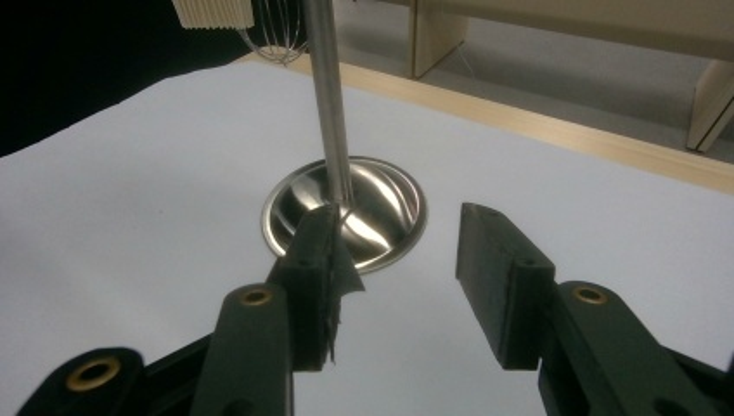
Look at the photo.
Operator: What distance separates point (634, 130) from the camera in inches?
Robot: 61.0 in
Operator: Who is nearer to the camera, point (527, 219) or point (480, 99)?
Robot: point (527, 219)
Operator: Which object has the greater depth, point (253, 155) or point (684, 274)?
Robot: point (253, 155)
Operator: Looking at this photo, what's the depth of point (530, 106) in inches?
Robot: 67.1 in
